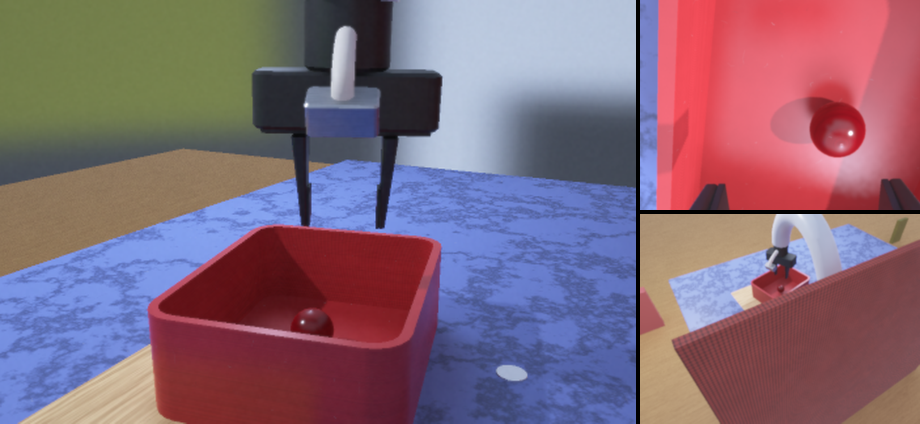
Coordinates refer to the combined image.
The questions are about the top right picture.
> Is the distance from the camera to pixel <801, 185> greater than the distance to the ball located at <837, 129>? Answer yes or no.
Yes
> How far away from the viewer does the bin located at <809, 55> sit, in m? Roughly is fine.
0.22 m
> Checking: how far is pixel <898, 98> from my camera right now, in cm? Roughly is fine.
24 cm
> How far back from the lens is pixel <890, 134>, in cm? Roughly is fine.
25 cm
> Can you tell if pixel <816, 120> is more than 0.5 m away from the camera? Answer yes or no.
No
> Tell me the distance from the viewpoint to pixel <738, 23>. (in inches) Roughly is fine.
8 in
